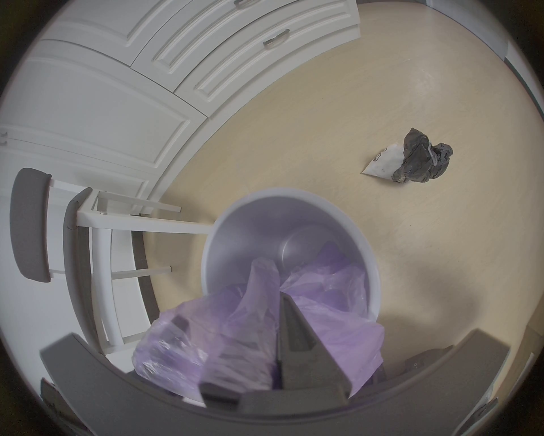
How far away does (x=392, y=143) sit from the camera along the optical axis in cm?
28.6

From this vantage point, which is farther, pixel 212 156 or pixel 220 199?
pixel 212 156

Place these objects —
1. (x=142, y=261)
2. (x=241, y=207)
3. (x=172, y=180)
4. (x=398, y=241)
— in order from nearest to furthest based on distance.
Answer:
(x=241, y=207) → (x=398, y=241) → (x=172, y=180) → (x=142, y=261)

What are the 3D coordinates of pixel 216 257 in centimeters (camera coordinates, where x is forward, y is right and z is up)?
(21.3, -8.6, -6.0)

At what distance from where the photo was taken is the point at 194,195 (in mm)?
615

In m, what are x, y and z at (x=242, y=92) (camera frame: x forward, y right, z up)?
(0.476, -0.122, 0.510)

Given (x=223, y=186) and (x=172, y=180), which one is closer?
(x=223, y=186)

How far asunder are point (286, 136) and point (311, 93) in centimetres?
19.4

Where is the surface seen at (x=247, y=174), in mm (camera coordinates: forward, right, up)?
(485, -86, 147)

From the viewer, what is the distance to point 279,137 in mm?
442

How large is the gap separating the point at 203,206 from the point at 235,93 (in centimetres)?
48.1

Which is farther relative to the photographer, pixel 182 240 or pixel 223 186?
pixel 182 240

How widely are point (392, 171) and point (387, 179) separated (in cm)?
5.0

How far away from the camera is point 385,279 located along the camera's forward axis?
0.276 m

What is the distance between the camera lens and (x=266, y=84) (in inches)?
18.88

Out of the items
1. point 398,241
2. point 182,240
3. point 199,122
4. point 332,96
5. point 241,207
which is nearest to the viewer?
point 241,207

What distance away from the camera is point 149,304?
0.707m

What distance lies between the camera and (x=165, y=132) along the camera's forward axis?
18.34 inches

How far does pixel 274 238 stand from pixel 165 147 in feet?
2.071

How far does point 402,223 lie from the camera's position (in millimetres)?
272

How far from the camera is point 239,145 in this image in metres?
0.520

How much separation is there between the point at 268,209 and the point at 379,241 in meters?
0.276

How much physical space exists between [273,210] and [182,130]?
59.7 centimetres
